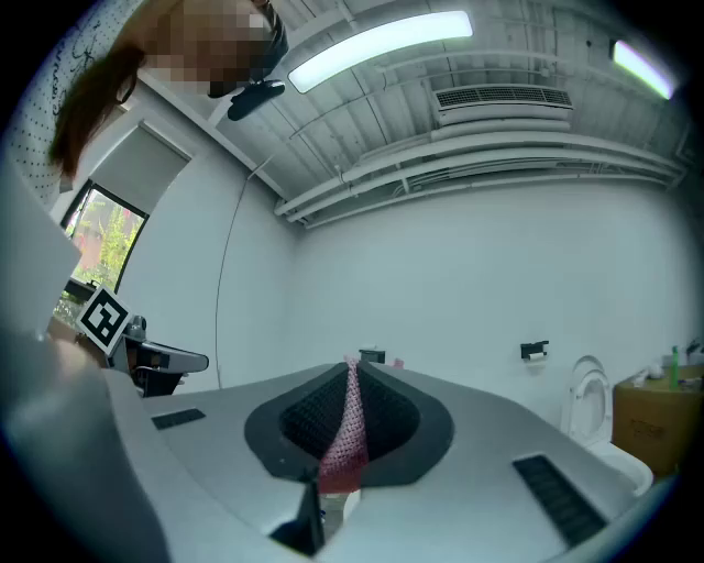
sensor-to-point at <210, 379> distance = 0.99 meters
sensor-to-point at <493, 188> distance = 1.19 meters
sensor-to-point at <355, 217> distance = 1.84 meters
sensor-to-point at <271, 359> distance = 1.55 meters
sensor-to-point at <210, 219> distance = 1.15 meters
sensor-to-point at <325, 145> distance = 1.39 meters
